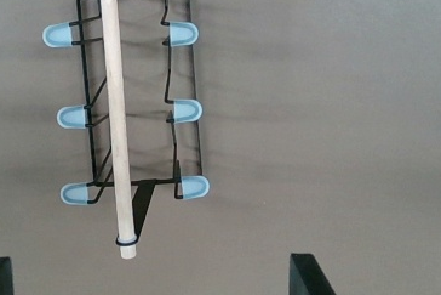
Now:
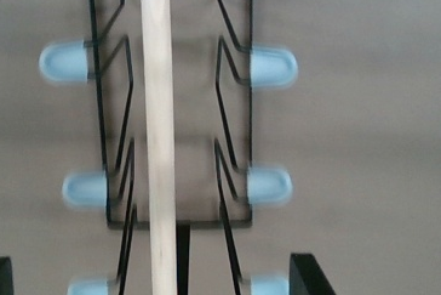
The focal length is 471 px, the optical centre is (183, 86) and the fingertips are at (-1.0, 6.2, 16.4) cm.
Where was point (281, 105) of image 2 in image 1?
[219, 85]
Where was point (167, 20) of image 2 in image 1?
[115, 2]
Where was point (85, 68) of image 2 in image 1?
[71, 37]
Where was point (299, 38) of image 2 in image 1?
[226, 36]
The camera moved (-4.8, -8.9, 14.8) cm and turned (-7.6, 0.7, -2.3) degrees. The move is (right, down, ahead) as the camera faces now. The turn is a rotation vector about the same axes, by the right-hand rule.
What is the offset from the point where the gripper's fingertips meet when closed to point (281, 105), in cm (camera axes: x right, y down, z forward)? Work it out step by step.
Same point in image 1: (219, 85)
Lens distortion: small
Corrected for the turn = (219, 85) rotated by (7.6, -0.7, 2.3) degrees = (215, 24)
Parallax in y = 24 - 105 = -81 px
Pixels from centre = 24 - 86 = -62 px
Depth = (focal length · move down - pixels from centre · move ahead) / parallax = (471 · (-8.9) - (-62) · 14.8) / (-81) = (-4191.9 - (-917.6)) / (-81) = -3274.3 / (-81) = 40.4 cm
Right of the camera = (x - centre x) · depth / focal length = (281 - 183) · 40.4 / 471 = 8.4 cm
Down from the camera = (y - centre y) · depth / focal length = (105 - 86) · 40.4 / 471 = 1.6 cm
From the fingertips = (right, down, depth) - fingertips = (8.4, 1.6, 40.4) - (-1.0, 6.2, 16.4) = (9.4, -4.6, 24.0) cm
Between the fingers? no
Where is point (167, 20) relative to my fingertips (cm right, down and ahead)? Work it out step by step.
Same point in image 1: (115, 2)
Lens distortion: small
Corrected for the turn = (115, 2) rotated by (7.6, -0.7, 2.3) degrees = (112, -68)
Parallax in y = -68 - 20 = -88 px
Pixels from centre = -68 - 86 = -154 px
Depth = (focal length · move down - pixels from centre · move ahead) / parallax = (471 · (-8.9) - (-154) · 14.8) / (-88) = (-4191.9 - (-2279.2)) / (-88) = -1912.7 / (-88) = 21.7 cm
Right of the camera = (x - centre x) · depth / focal length = (167 - 183) · 21.7 / 471 = -0.7 cm
Down from the camera = (y - centre y) · depth / focal length = (20 - 86) · 21.7 / 471 = -3.0 cm
From the fingertips = (right, down, depth) - fingertips = (-0.7, -3.0, 21.7) - (-1.0, 6.2, 16.4) = (0.3, -9.2, 5.3) cm
Between the fingers? no
